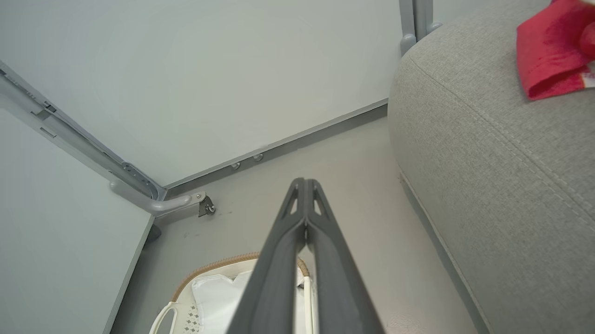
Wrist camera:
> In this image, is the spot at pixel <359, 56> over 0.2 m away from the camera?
yes
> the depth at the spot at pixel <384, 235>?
around 0.503 m
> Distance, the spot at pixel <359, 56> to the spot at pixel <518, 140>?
around 0.500 m
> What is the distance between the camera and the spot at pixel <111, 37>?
around 0.520 m
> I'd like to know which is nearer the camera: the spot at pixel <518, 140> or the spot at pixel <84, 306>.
the spot at pixel <518, 140>
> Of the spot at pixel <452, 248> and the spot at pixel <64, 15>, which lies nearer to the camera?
the spot at pixel <452, 248>
